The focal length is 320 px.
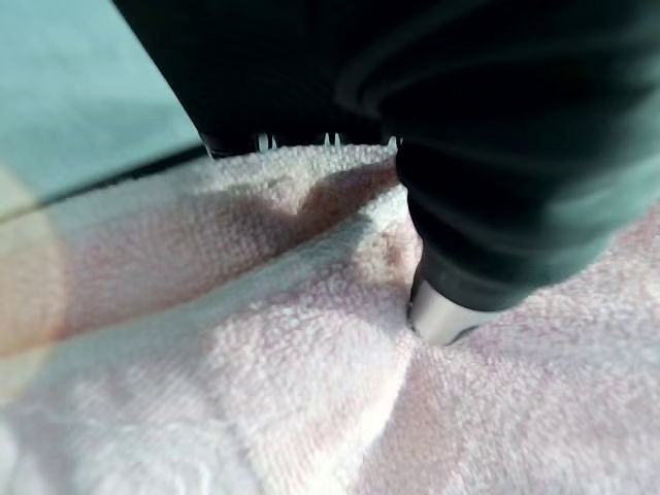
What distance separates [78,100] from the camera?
14.3cm

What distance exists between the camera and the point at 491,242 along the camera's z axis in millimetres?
66

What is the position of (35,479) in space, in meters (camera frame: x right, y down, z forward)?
(-0.112, 0.079, 0.119)

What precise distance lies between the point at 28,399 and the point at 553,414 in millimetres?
189

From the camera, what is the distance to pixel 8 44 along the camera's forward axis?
0.138m

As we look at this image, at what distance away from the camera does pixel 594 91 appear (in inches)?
1.57

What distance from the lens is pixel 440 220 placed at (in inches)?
2.85

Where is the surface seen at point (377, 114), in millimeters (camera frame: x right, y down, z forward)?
(8, -31, 66)

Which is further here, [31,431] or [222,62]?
[31,431]

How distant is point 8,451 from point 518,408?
0.183 m

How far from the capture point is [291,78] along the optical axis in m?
0.065

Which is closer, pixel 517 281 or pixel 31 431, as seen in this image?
pixel 517 281

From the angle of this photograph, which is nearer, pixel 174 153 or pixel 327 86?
pixel 327 86

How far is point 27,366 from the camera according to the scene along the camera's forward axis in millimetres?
131

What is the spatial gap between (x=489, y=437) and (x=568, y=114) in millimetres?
90

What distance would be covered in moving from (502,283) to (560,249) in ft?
0.046

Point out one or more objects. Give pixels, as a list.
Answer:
- pink towel (258, 361)

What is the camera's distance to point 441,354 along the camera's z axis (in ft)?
0.324
